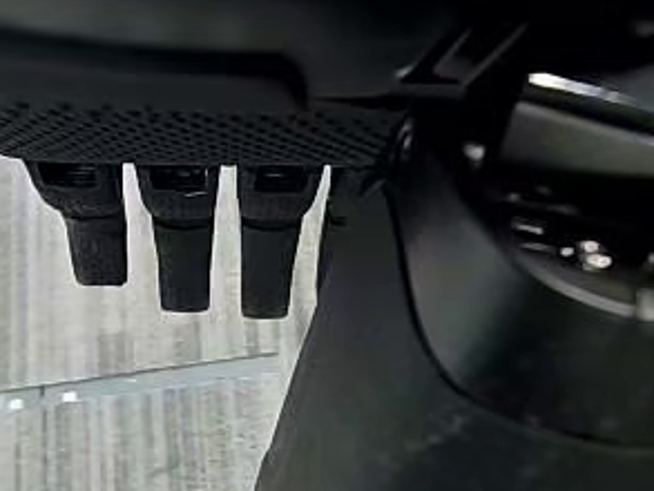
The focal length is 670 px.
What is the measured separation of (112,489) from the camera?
549 millimetres

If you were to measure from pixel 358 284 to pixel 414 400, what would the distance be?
0.013m

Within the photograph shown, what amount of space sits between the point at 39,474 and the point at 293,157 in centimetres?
56.7

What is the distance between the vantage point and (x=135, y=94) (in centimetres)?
6.5

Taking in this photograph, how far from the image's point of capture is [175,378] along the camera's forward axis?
1.922 ft

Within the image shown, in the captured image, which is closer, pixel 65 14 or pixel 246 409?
pixel 65 14

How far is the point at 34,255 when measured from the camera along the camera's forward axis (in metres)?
0.625

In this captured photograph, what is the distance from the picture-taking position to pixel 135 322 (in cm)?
60.2

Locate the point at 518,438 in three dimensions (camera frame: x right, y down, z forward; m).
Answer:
(0.017, 0.017, 0.063)

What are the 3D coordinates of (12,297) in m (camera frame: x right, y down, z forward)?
(-0.298, 0.049, 0.608)

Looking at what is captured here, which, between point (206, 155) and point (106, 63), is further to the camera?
point (206, 155)

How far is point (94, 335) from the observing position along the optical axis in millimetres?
597

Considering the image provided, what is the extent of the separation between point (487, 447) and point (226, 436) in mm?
535

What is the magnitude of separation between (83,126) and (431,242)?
1.60 inches

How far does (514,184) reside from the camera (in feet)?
0.205

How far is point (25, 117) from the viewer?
2.79 inches

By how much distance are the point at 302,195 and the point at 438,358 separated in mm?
64

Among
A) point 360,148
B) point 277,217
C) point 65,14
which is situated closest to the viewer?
point 65,14

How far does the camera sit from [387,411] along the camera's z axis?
0.068 metres

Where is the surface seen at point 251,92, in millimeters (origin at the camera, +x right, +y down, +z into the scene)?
(-7, -15, 65)

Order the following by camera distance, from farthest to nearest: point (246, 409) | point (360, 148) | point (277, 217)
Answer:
point (246, 409) → point (277, 217) → point (360, 148)
